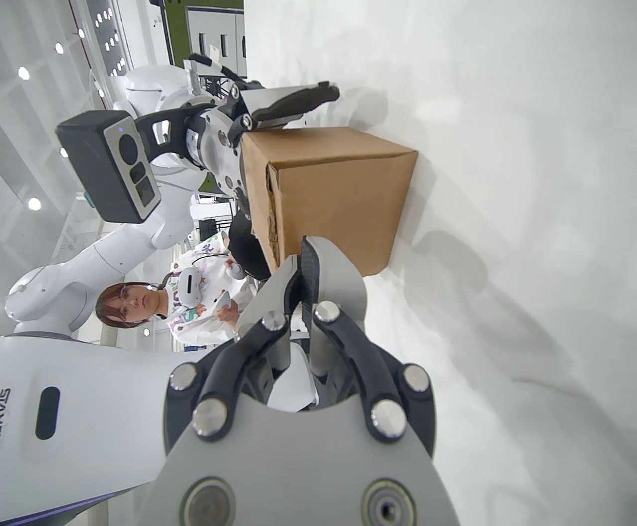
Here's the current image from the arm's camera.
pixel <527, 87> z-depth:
7 cm
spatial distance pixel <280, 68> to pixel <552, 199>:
34 cm
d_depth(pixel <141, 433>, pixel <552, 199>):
27 cm
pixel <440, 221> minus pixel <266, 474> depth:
8 cm
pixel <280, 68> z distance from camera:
31 cm
